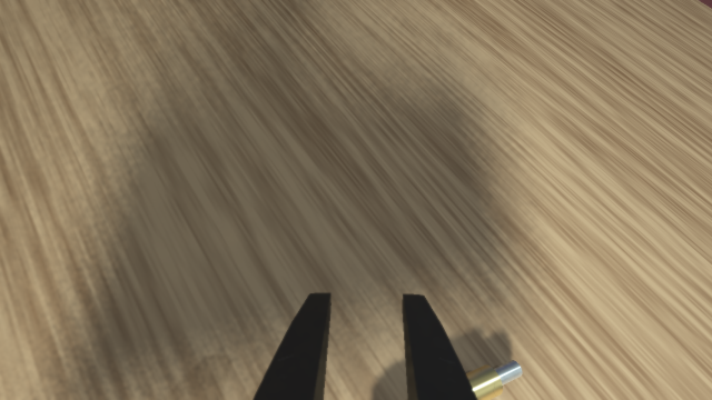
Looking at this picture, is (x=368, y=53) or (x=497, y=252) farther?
(x=368, y=53)

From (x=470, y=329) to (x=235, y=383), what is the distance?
0.081 metres

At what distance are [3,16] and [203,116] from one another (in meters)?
0.111

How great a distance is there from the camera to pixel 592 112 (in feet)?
0.863

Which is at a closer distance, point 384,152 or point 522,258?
point 522,258

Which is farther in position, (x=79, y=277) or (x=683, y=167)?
(x=683, y=167)

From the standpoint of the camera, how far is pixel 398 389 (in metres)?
0.148

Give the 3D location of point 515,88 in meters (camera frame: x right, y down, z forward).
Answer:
(0.090, -0.063, 0.263)

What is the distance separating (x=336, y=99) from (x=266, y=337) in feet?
0.404

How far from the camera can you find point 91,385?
0.132m

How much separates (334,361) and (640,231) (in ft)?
0.507

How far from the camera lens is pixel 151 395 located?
0.133m

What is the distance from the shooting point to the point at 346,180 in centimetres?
19.7

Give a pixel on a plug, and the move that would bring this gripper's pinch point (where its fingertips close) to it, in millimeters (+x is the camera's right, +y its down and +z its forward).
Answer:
(493, 379), offset (40, 31, 30)

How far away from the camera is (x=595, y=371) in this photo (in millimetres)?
165

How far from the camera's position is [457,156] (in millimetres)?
219

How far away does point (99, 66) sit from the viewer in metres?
0.210

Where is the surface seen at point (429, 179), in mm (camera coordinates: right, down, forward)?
(33, -9, 207)
